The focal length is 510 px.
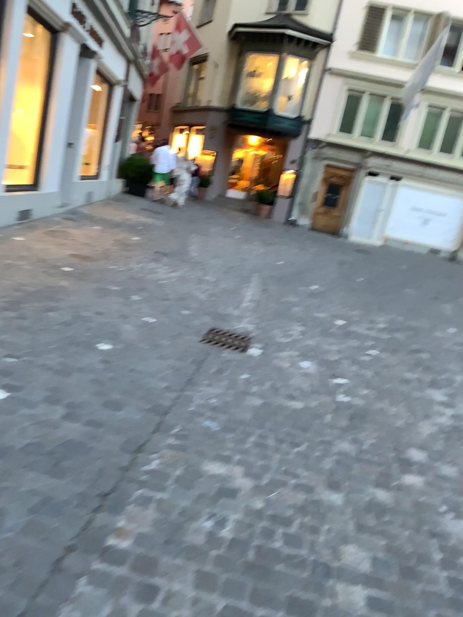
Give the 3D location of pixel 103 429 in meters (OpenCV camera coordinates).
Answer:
(-0.59, 0.59, 2.38)

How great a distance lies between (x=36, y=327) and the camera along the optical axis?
3354 mm

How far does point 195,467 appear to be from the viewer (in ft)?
7.40

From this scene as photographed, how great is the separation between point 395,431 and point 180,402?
4.12 ft

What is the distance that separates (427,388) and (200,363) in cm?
167

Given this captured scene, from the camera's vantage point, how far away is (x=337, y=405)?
3.23 meters

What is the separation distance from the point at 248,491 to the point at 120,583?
2.34 ft

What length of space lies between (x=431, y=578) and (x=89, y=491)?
1283 mm

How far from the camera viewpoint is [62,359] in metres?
2.99

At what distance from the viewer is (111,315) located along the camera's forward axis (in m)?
3.94

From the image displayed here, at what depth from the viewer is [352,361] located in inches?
163

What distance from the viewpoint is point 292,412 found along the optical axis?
3.00 m

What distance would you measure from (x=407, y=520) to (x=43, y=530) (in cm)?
145

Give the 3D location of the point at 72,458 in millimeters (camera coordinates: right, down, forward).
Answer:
(-656, 647, 2115)

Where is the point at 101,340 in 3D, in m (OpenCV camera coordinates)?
(-0.87, 0.26, 3.42)

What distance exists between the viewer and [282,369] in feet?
12.1

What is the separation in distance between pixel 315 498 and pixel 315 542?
28 centimetres

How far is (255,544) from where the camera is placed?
1836mm
